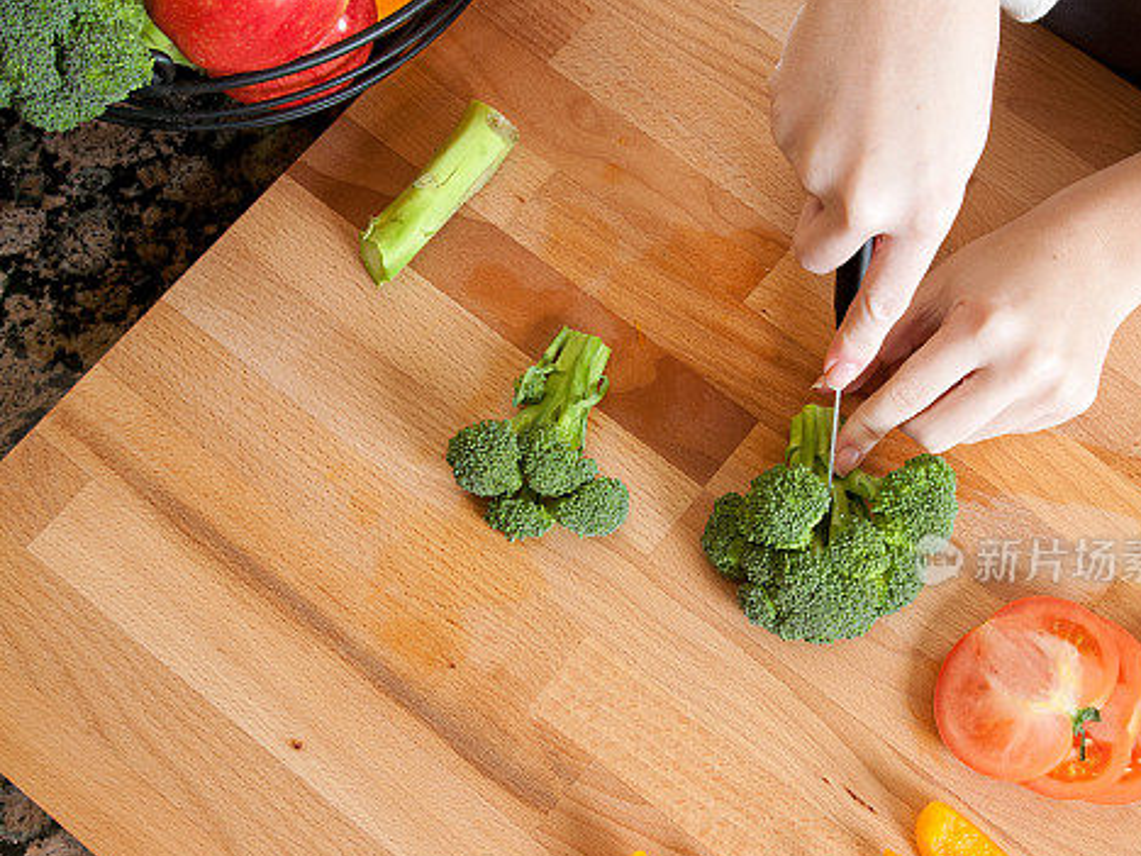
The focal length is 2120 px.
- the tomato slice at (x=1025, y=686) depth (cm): 72
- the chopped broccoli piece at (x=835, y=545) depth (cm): 73
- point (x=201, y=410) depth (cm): 76
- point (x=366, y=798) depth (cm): 73
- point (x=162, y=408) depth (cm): 76
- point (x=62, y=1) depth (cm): 66
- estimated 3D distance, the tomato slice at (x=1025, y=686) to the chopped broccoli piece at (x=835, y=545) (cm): 8
